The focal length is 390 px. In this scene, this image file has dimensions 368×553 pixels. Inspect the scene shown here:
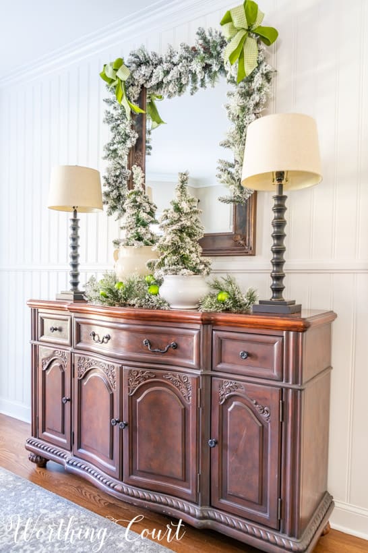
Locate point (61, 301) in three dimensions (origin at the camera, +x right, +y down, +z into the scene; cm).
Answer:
(-68, 14, 214)

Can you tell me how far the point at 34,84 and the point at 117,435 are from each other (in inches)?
105

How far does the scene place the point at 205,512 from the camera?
1.58 meters

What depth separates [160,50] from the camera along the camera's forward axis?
91.3 inches

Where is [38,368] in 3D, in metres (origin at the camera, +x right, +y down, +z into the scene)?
(-0.86, 0.54, 2.26)

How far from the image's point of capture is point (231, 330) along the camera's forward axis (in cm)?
153

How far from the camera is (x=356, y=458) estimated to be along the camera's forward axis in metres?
1.74

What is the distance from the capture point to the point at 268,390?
1.46 meters

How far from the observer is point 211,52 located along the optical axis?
204 centimetres

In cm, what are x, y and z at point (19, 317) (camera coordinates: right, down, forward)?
(-133, 33, 310)

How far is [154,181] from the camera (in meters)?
2.34

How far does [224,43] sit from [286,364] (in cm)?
165

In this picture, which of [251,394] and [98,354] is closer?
[251,394]

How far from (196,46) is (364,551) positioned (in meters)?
2.53

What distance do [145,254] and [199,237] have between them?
366 millimetres

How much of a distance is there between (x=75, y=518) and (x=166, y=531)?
422mm

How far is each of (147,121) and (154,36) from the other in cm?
52

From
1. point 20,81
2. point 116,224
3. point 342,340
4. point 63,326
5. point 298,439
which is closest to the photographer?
point 298,439

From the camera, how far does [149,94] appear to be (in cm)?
234

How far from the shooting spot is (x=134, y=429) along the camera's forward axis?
1750 mm

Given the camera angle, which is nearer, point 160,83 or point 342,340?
point 342,340

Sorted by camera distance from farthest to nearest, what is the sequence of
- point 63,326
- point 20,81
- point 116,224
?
point 20,81 → point 116,224 → point 63,326

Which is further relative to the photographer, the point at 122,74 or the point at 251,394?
the point at 122,74
